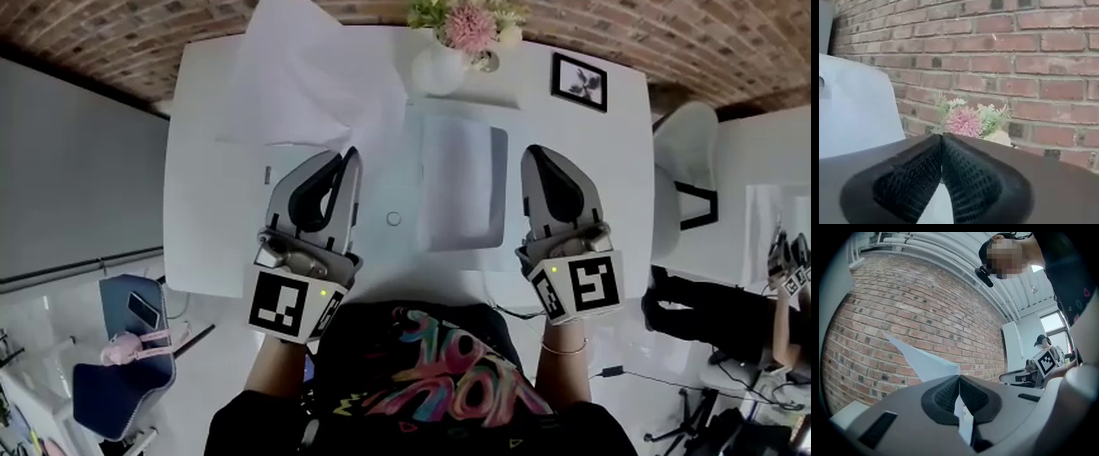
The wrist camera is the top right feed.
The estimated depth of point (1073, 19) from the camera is 326 mm.
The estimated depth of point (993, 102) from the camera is 464 mm.
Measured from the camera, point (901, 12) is 546 mm away.
